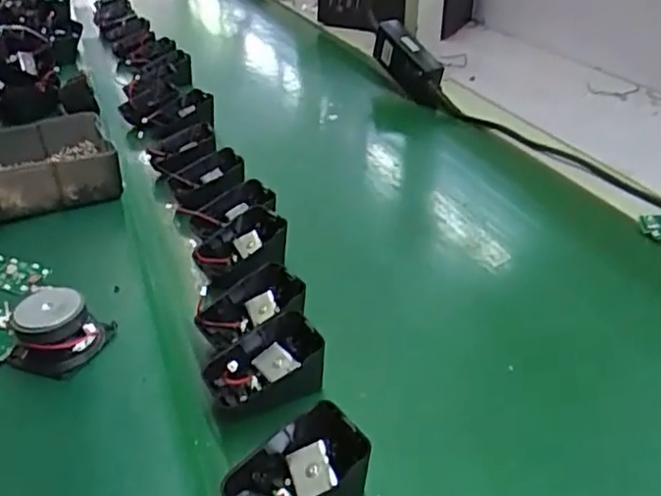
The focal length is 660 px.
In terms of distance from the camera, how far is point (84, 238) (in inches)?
22.26

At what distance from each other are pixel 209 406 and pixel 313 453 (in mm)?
82

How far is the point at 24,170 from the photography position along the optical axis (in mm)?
563

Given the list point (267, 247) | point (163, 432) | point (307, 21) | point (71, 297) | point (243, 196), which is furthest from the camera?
point (307, 21)

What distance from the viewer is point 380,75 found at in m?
0.90

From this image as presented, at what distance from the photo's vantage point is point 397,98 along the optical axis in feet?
2.74

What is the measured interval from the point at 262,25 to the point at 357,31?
0.41 meters

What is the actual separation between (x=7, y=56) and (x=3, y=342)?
0.49 meters

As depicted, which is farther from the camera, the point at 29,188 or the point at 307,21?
the point at 307,21

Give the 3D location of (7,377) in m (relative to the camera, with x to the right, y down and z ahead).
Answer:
(-0.200, 0.080, 0.406)

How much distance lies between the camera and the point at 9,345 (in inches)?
16.50

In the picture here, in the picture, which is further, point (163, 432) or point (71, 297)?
point (71, 297)

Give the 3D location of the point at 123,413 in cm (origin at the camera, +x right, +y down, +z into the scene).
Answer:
(-12.2, 9.7, 38.5)

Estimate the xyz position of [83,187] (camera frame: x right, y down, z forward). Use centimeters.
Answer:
(-21.8, -5.3, 58.1)

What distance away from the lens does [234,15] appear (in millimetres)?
1571

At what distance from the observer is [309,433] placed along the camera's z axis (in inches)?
13.23

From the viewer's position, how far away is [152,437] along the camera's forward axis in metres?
0.37

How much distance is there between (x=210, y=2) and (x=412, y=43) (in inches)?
40.63

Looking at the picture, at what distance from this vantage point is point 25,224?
1.847 feet

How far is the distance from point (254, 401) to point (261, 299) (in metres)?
0.09

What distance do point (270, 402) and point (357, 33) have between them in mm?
845

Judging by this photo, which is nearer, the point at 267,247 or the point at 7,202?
the point at 267,247

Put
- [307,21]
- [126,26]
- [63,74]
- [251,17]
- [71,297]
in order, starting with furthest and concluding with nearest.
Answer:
[251,17], [307,21], [126,26], [63,74], [71,297]
